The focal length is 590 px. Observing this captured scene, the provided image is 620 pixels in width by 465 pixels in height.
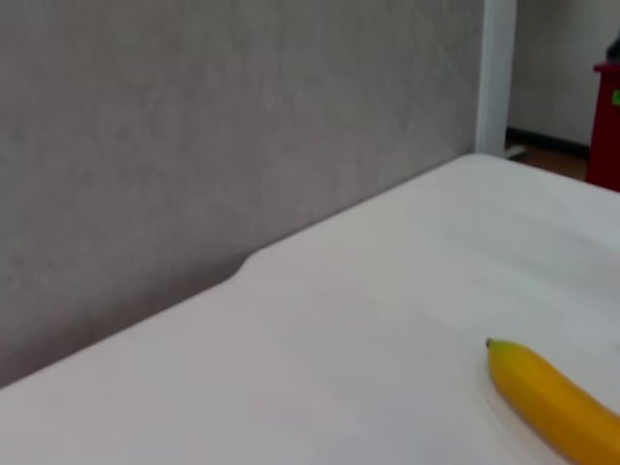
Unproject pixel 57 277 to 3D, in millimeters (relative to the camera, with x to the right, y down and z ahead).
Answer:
(-216, 37, 522)

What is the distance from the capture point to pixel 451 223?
685 millimetres

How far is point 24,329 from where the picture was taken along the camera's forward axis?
52.2 cm

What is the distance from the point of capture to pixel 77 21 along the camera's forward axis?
0.46 metres

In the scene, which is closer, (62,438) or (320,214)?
(62,438)

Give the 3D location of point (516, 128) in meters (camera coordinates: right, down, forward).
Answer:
(0.869, -0.436, 2.425)

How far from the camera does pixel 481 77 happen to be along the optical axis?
0.81 meters

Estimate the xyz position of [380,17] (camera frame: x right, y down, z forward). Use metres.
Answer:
(0.084, -0.238, 0.651)

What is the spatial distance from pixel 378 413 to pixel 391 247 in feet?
0.79

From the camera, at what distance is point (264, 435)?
0.43 meters

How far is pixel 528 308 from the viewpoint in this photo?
0.54m

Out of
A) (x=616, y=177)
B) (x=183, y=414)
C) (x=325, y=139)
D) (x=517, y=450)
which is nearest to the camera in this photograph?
(x=517, y=450)

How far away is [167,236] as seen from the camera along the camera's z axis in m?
0.58

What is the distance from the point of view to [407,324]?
53.1cm

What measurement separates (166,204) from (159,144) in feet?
0.20

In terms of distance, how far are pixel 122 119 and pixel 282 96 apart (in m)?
0.17

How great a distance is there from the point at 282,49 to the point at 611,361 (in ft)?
1.32

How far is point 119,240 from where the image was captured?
1.793ft

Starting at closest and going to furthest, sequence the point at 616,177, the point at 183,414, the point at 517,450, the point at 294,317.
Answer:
the point at 517,450 → the point at 183,414 → the point at 294,317 → the point at 616,177

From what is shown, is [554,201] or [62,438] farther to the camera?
[554,201]

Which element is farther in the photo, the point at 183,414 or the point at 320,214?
the point at 320,214

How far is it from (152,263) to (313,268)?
164 mm
